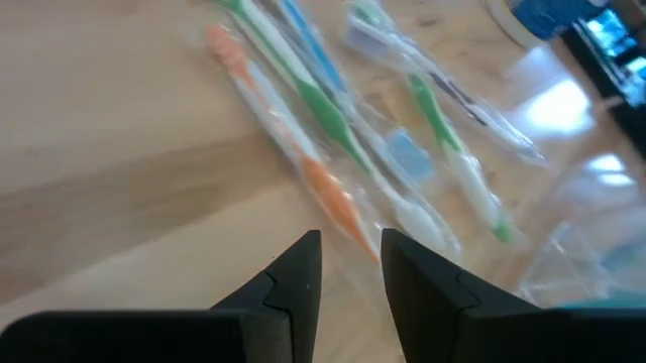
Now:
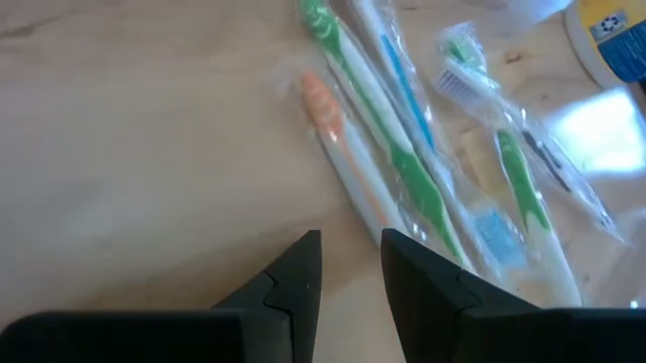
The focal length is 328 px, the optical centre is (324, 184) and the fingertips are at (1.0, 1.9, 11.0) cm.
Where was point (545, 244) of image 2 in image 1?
[460, 165]
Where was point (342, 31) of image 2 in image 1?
out of view
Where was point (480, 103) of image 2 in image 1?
[386, 51]
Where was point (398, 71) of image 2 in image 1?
[300, 25]
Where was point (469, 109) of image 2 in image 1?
[378, 57]
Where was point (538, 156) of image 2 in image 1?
[447, 93]
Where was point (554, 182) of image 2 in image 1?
[469, 117]
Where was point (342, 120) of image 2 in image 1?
[247, 63]
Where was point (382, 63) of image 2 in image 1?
[284, 19]
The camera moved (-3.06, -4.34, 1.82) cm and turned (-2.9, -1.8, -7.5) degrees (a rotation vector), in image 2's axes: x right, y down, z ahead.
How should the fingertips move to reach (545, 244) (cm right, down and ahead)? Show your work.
In image 1: (460, 165)
Lens distortion: small
Without the rotation = (460, 165) rotated by (2.9, 1.8, 7.5) degrees = (475, 167)
Parallax in y = 167 - 244 = -77 px
Pixels from centre = 167 - 184 = -17 px
Depth = (focal length × move down - pixels from centre × move ahead) / parallax = (328 × (-4.34) - (-17) × 1.82) / (-77) = (-1423.52 - (-30.94)) / (-77) = -1392.58 / (-77) = 18.1 cm
Right of the camera = (x - centre x) × depth / focal length = (545 - 324) × 18.1 / 328 = 12.2 cm
Down from the camera = (y - centre y) × depth / focal length = (244 - 184) × 18.1 / 328 = 3.3 cm
From the fingertips = (right, down, depth) - fingertips = (12.2, 3.3, 18.1) - (1.0, 1.9, 11.0) = (11.2, 1.4, 7.1) cm
Would the fingertips close on that exact spot? no
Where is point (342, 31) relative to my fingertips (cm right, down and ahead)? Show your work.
In image 1: out of view, so can't triangulate
Depth by eye ≈ 14.4 cm
Right of the camera = (x - centre x) × depth / focal length = (342 - 324) × 14.4 / 328 = 0.8 cm
Down from the camera = (y - centre y) × depth / focal length = (31 - 184) × 14.4 / 328 = -6.7 cm
From the fingertips = (right, down, depth) - fingertips = (0.8, -6.7, 14.4) - (1.0, 1.9, 11.0) = (-0.2, -8.6, 3.4) cm
Would the fingertips close on that exact spot? no
